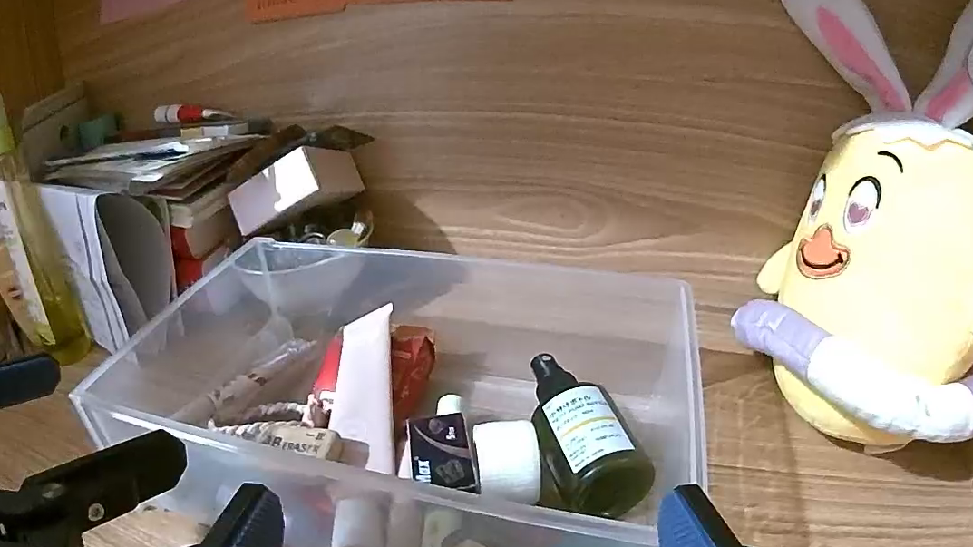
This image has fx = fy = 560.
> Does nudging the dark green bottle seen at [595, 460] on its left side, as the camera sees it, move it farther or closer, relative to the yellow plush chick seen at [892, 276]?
Closer
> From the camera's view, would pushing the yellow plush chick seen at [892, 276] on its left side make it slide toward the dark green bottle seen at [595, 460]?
No
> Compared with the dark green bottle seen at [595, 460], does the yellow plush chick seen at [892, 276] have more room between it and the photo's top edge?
No
